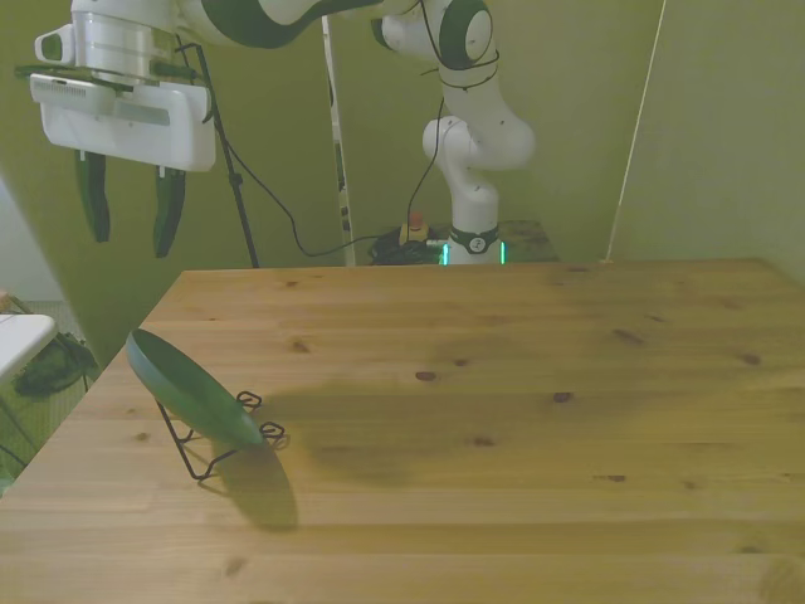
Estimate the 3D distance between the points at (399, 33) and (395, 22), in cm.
1.7
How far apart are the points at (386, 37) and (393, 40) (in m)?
0.01
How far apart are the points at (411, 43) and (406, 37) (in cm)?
1.2
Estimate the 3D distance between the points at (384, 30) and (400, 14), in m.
0.06
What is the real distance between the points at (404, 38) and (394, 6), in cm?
10.3
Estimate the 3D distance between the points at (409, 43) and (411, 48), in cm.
1.1
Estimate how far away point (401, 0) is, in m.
0.69
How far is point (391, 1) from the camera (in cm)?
69.6
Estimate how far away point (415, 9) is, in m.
0.75
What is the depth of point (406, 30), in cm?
78.4
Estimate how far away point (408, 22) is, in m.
0.77
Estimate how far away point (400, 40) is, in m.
0.81
